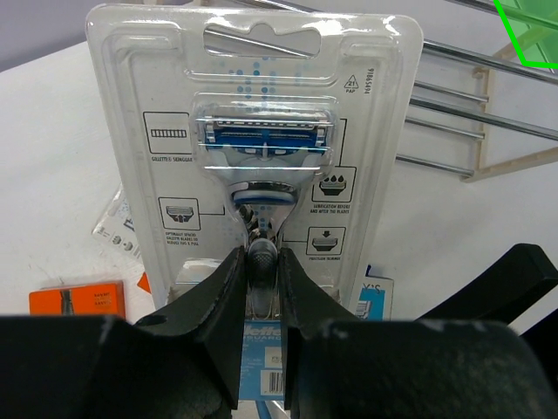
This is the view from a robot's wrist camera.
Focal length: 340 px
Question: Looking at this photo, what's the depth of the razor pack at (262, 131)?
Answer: approx. 12cm

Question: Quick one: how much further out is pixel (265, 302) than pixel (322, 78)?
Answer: approx. 3cm

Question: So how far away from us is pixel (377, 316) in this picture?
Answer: approx. 45cm

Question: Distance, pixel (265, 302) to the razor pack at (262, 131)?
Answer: approx. 7cm

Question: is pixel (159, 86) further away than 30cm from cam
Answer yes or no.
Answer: no

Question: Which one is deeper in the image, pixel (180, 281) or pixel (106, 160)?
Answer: pixel (106, 160)

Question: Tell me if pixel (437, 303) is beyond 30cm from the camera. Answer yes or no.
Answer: yes

